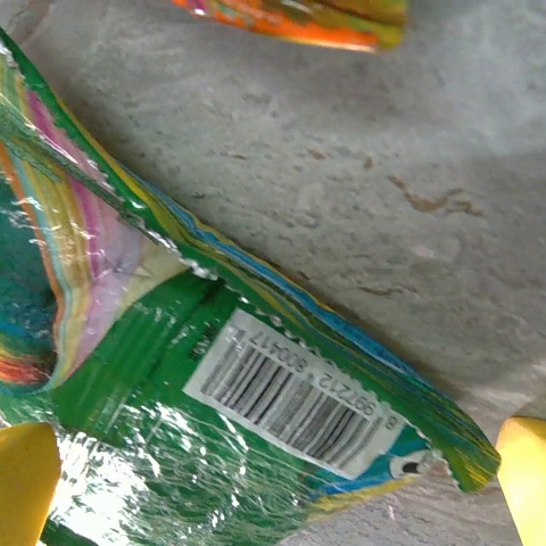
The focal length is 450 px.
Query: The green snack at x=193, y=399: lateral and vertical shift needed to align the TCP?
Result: Left by 1.5 cm; up by 1.8 cm.
